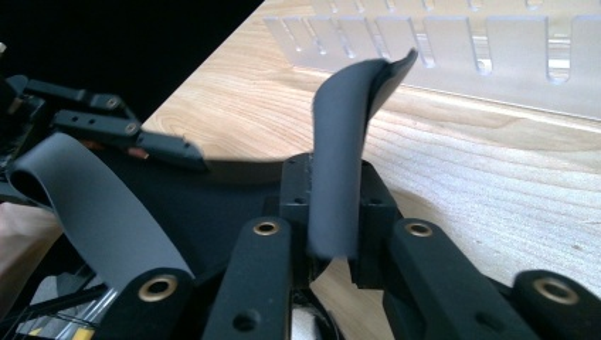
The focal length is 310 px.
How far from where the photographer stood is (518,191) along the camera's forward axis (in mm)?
174

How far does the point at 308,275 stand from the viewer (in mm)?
82

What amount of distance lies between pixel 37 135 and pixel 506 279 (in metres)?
0.26

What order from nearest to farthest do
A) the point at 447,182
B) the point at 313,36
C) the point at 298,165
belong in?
the point at 298,165
the point at 447,182
the point at 313,36

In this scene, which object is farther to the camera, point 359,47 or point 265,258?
point 359,47

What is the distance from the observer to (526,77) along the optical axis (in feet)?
0.59

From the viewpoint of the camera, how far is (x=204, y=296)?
0.06 metres

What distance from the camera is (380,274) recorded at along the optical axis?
8.0 centimetres

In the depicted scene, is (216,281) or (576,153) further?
(576,153)

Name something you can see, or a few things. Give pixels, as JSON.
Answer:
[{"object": "fabric", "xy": [17, 240]}]

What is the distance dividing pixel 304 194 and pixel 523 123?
0.595 ft

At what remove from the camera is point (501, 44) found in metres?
0.17

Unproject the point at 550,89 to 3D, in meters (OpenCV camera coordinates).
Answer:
(0.145, -0.046, 0.177)

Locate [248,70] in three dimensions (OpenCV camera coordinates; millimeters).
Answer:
(-70, -137, 422)

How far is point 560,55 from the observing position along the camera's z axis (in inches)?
6.18

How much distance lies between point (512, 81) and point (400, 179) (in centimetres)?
9.0

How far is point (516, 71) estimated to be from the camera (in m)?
0.18
